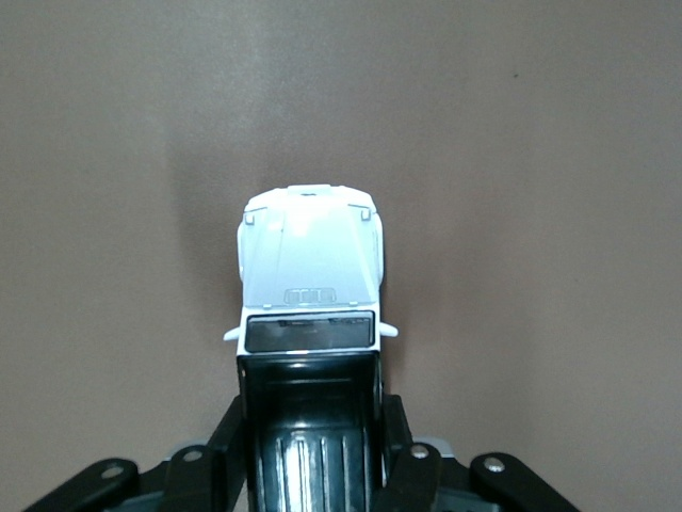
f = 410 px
Is the point at [357, 355] nearer to the camera than the point at [171, 184], or the other way round?
point at [357, 355]
How far is the point at [84, 244] from me, looking through this camera? (in centimetres) Just the number.
16.3
the depth at the point at [503, 190]? (in centimetres) Just the number.
17.0
what's the real distance the point at [171, 184] to the point at [84, 244]
(in centimetres) Just the number.
4.2
For this image, determine the depth of the point at [656, 108]. (in centimetres) Just the number.
17.0
